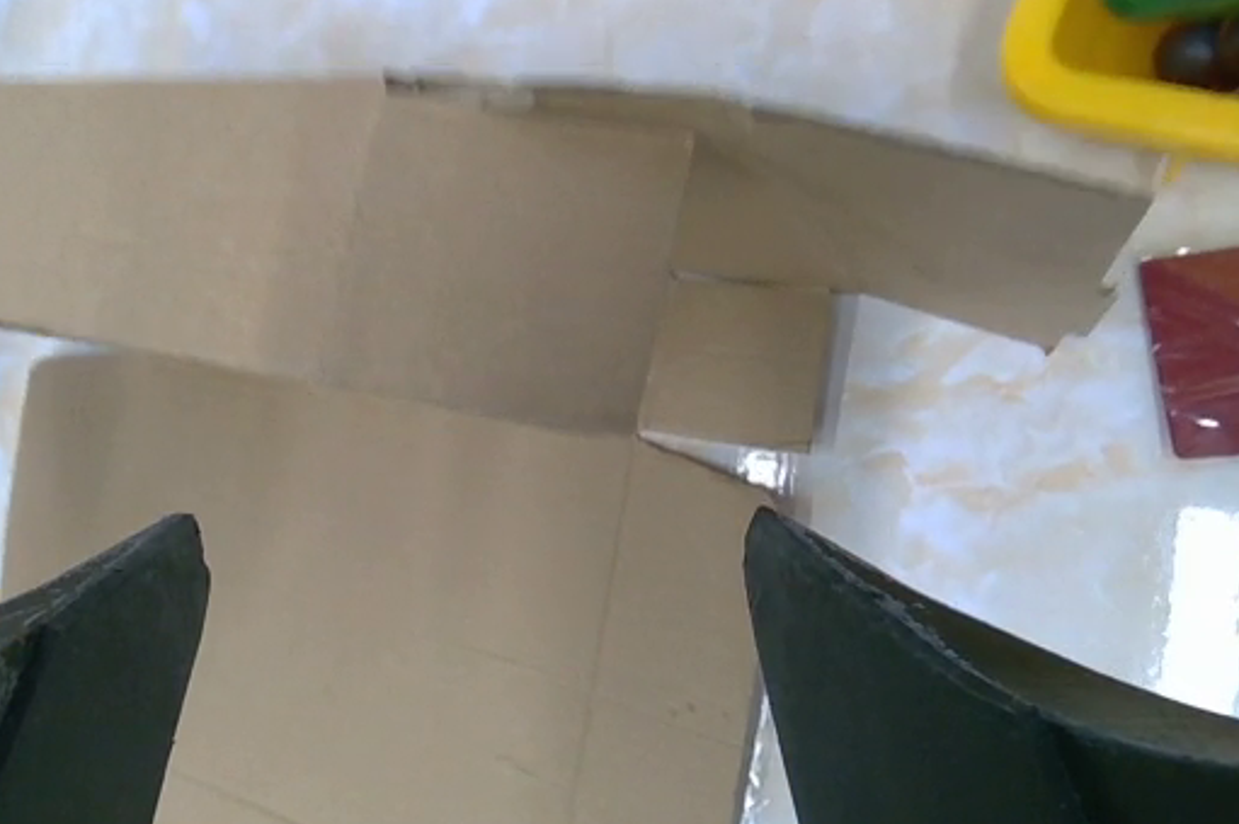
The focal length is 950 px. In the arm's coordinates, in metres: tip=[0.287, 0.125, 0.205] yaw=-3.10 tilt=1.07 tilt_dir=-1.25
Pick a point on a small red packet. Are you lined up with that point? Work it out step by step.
Small red packet: pixel (1211, 347)
Going straight down, the gripper lands at: (739, 529)
Error right in the picture ≈ 0.136 m
Error up in the picture ≈ 0.051 m
Picture right, in the arm's axes = (cos(yaw), sin(yaw)) = (cos(-3.10), sin(-3.10)) = (-0.999, -0.042)
Picture up, in the arm's axes = (-sin(yaw), cos(yaw)) = (0.042, -0.999)
Move = error right * picture right + error up * picture up = 0.136 * (-0.999, -0.042) + 0.051 * (0.042, -0.999) = (-0.134, -0.057) m
Goal = tip + move = (0.287, 0.125) + (-0.134, -0.057) = (0.153, 0.068) m
Distance to move = sqrt((-0.134)^2 + (-0.057)^2) = 0.146 m
Lined up (within 0.02 m)? 0.146 >= 0.02, so no
